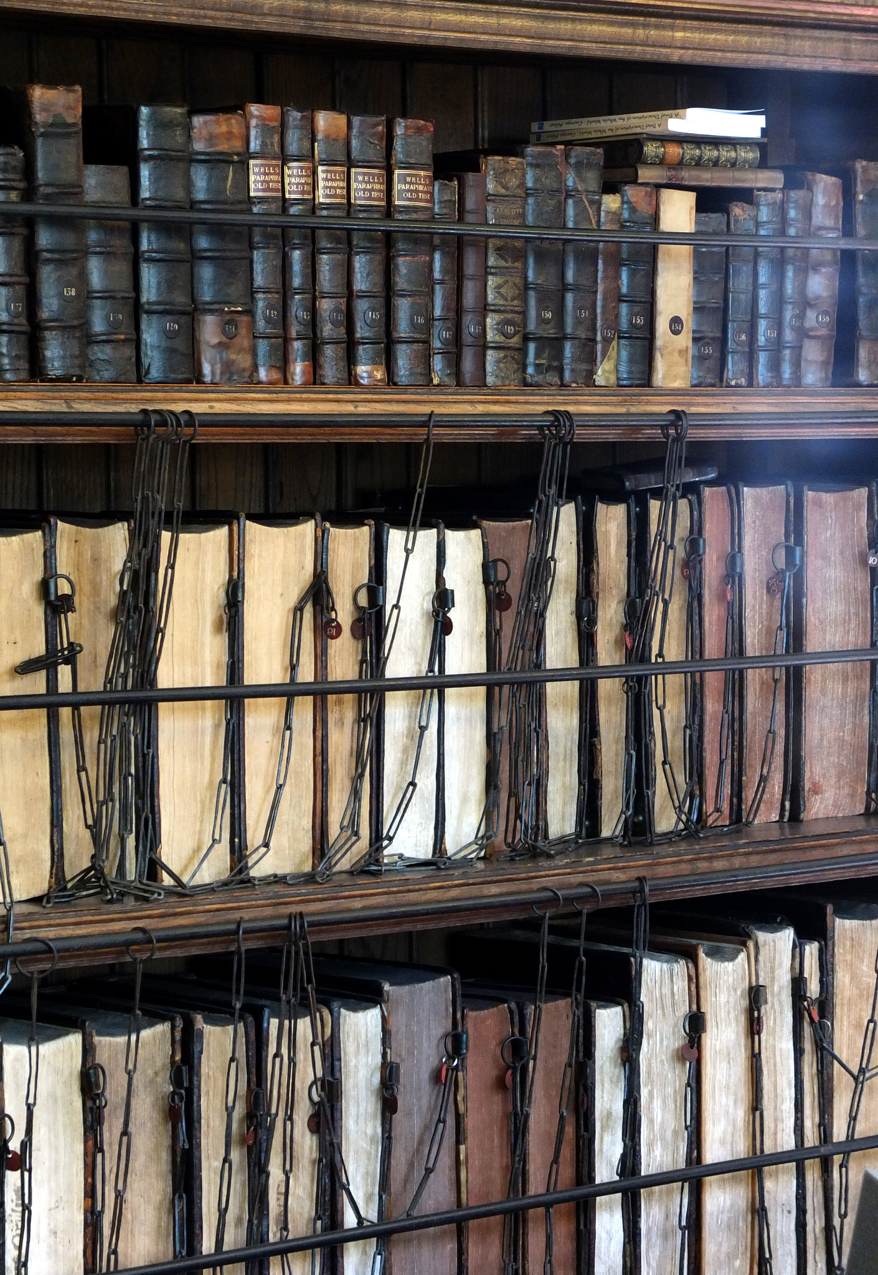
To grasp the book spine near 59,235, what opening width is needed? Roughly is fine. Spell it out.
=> Four centimetres
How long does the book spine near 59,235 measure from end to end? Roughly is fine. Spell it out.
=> Twenty-one centimetres
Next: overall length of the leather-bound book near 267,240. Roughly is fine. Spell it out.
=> Twenty-one centimetres
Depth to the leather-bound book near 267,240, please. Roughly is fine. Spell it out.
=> One hundred sixty-nine centimetres
